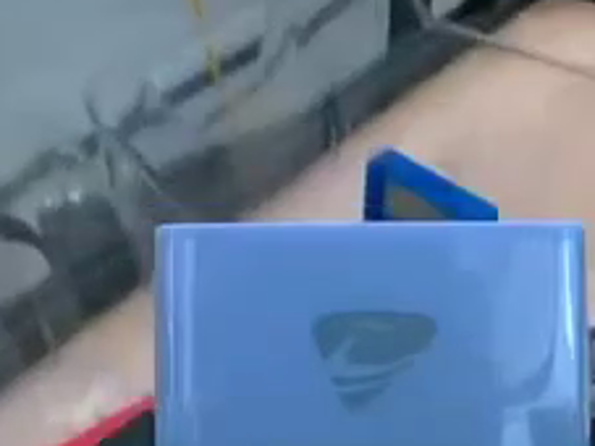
The camera is separated from pixel (410, 289) by 8.8cm.
In the real scene, pixel (192, 407) and pixel (90, 358) are separated by 26.8cm, point to point.
From where the picture was taken, pixel (331, 402) is about 8.5cm away.
The distance from the camera to pixel (203, 321) is 8.7cm.
